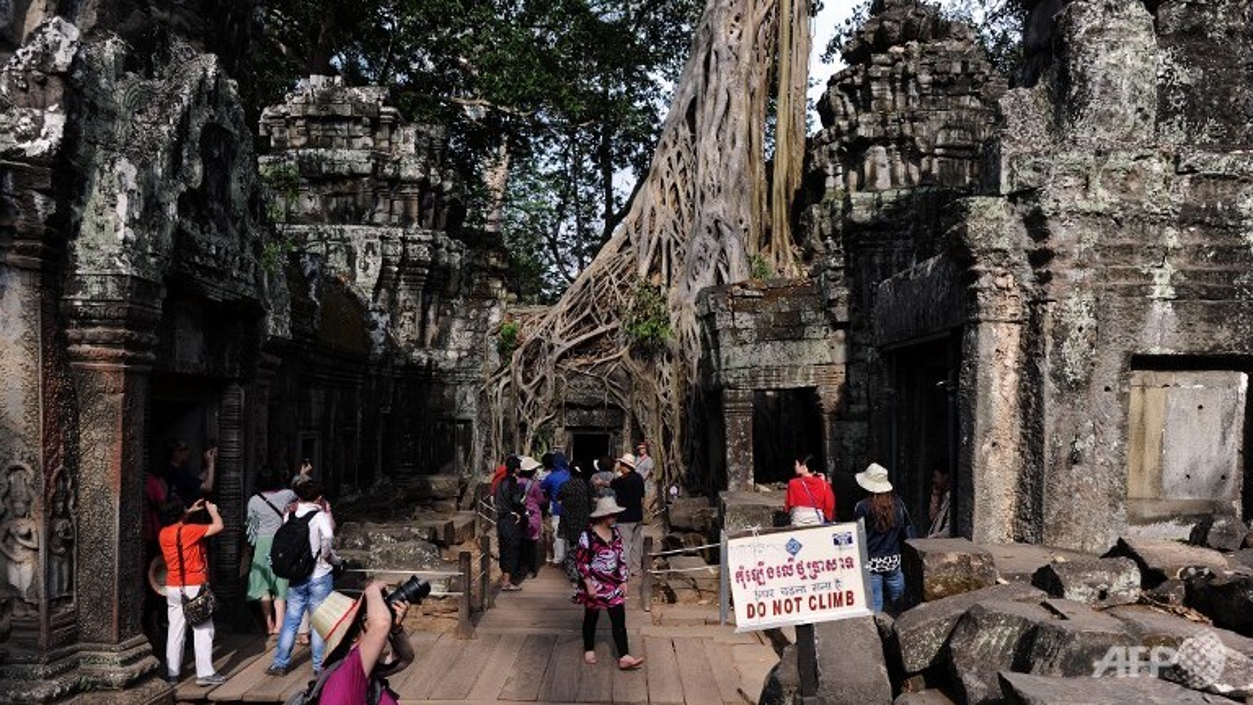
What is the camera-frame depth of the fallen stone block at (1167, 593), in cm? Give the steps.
Edges: (1144, 592), (1186, 592)
Actual size across the line of sight ≈ 18.1 cm
Apparent size = 1186 - 1144 = 42 px
Focal length ≈ 1030 px
Distance = focal length × actual size / apparent size = 1030 × 18.1 / 42 = 443.9 cm
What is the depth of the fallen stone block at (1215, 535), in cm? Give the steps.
Edges: (1190, 533), (1247, 533)
Actual size across the line of sight ≈ 28.4 cm
Apparent size = 1247 - 1190 = 57 px
Distance = focal length × actual size / apparent size = 1030 × 28.4 / 57 = 513.2 cm
